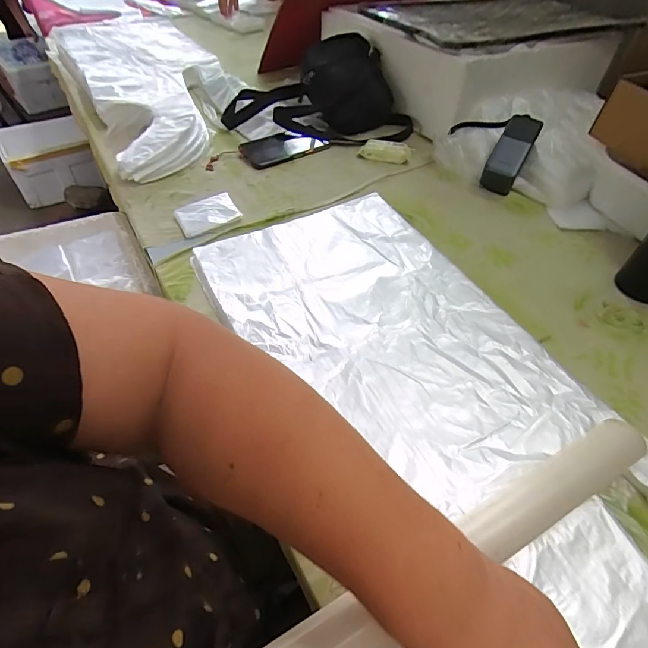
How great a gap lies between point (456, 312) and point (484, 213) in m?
0.242

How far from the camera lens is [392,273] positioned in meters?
0.526

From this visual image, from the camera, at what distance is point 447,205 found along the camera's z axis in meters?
0.639

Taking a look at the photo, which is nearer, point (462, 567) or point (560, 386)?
point (462, 567)

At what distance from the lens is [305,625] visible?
25.9 centimetres

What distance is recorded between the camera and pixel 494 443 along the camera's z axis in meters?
0.372

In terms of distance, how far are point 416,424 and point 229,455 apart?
0.735 feet

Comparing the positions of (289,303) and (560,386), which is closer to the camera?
(560,386)

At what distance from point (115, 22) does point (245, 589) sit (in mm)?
1563

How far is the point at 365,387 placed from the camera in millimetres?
414

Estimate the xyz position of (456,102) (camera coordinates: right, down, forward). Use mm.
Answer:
(236, -394, 702)

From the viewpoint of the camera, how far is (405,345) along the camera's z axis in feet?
1.464

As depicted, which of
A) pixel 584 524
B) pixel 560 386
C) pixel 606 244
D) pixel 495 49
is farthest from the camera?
pixel 495 49

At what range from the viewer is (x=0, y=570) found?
5.72 inches

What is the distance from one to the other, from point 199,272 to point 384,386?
0.296 metres

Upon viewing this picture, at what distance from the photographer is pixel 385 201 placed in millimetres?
630

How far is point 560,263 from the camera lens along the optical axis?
0.562 meters

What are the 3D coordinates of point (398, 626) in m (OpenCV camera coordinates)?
(0.036, 0.147, 0.191)

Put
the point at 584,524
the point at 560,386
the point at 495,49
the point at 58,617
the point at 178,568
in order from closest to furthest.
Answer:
the point at 58,617 < the point at 178,568 < the point at 584,524 < the point at 560,386 < the point at 495,49

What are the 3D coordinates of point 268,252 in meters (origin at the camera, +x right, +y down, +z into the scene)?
(-0.077, -0.099, 0.548)

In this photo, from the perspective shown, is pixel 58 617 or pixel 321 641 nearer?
pixel 58 617

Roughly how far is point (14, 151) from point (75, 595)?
191.4cm

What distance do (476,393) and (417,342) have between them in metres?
0.083
